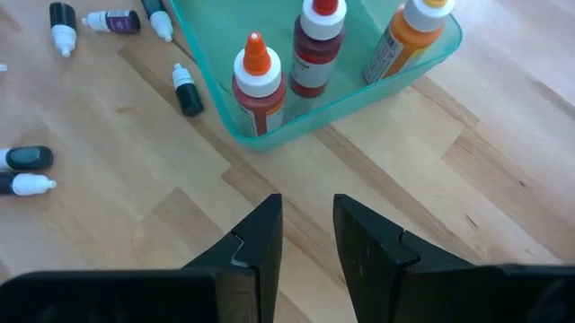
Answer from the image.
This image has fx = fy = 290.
Gripper-to-red-capped bottle at column 318, row 30 alignment offset, please.
A) 9 mm to the right, then 67 mm down
B) 9 mm to the right, then 67 mm up
-> B
What planar nudge makes the fingers point straight at the translucent teal bin at column 218, row 22?
A) 76 mm to the right, then 81 mm up
B) 76 mm to the left, then 81 mm up
C) 76 mm to the left, then 81 mm down
D) 76 mm to the right, then 81 mm down
-> B
200 mm forward along the gripper axis — would that still leave it short of the red-capped bottle at column 318, row 30?
A) Yes
B) No
-> B
Work out how far left or right the orange cap at column 256, row 57 is from the claw.
A) 26 mm to the right
B) 26 mm to the left
-> B
If the end effector travels 70 mm straight along where it's pointed, does it stop short of the orange-capped bottle at column 414, row 30?
A) No
B) Yes
-> B
Would the orange cap at column 256, row 57 remain out ahead of the end effector after it moves 48 mm forward?
A) No
B) Yes
-> B
